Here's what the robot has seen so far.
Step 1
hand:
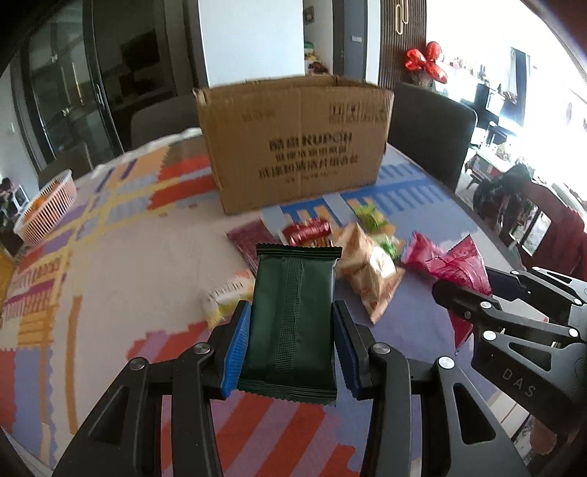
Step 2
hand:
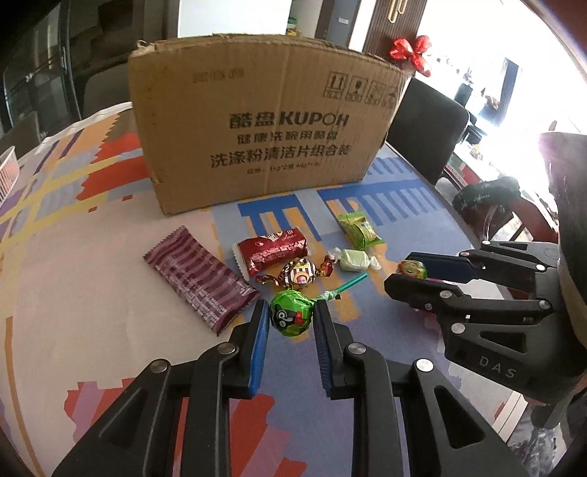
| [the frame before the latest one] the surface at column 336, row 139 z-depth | 25.2 cm |
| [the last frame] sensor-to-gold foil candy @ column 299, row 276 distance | 16.1 cm |
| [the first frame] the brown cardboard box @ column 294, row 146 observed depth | 24.5 cm |
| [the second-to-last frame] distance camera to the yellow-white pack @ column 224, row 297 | 17.9 cm |
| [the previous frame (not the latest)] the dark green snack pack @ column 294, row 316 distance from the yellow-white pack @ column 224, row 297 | 9.1 cm |
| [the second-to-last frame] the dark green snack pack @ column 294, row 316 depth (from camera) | 11.1 cm |
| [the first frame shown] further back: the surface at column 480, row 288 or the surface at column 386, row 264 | the surface at column 386, row 264 |
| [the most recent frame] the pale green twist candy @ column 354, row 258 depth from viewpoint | 18.6 cm |
